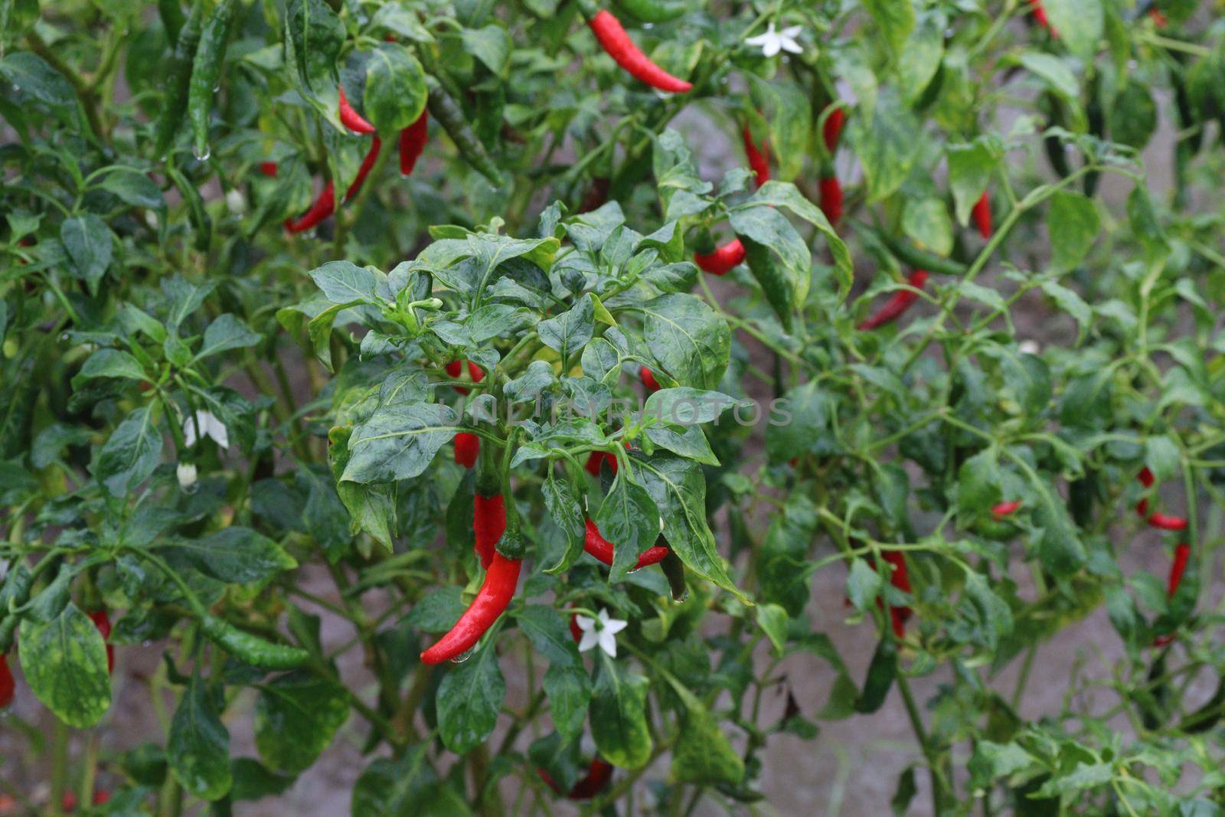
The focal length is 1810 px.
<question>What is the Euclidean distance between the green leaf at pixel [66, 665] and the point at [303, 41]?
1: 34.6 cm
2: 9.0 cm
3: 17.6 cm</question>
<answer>1</answer>
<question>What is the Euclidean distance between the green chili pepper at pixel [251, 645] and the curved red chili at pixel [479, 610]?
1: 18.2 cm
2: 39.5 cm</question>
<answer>1</answer>
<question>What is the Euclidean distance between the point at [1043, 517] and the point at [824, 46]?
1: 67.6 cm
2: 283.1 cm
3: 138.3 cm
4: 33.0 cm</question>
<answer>4</answer>
